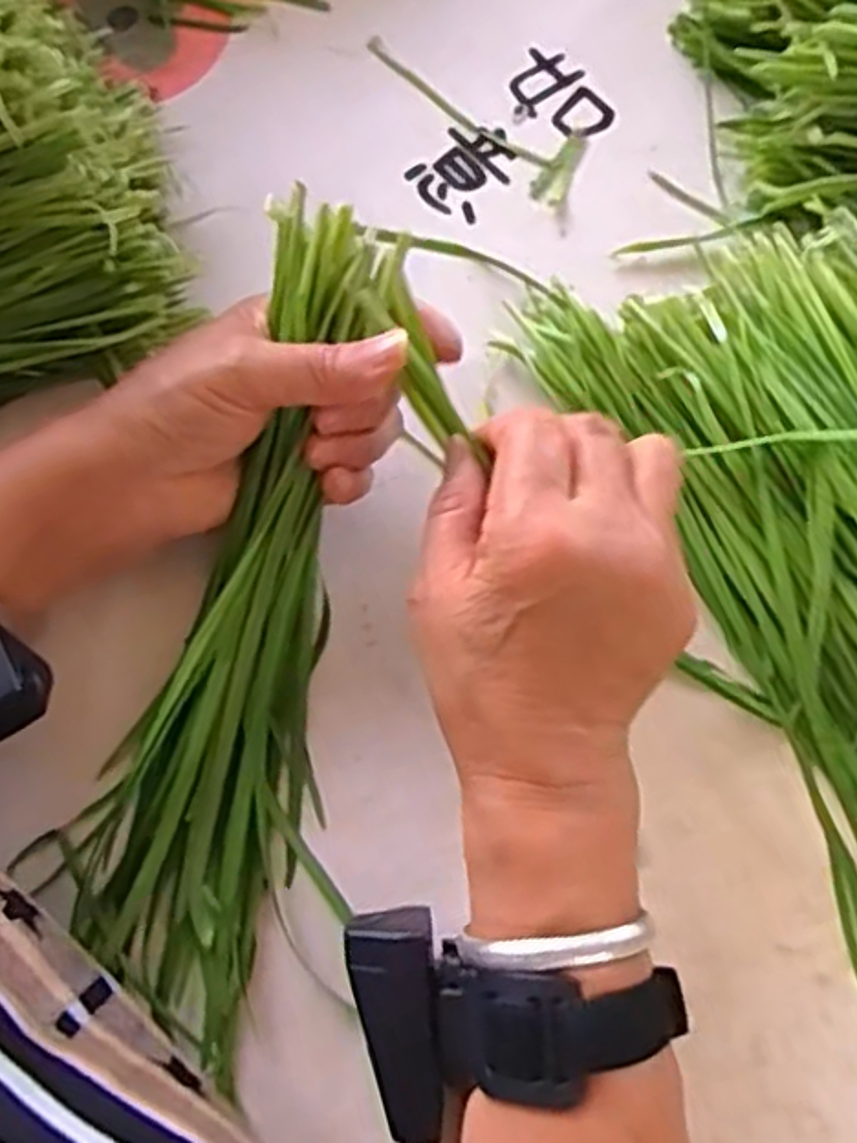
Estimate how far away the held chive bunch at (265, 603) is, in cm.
38.0
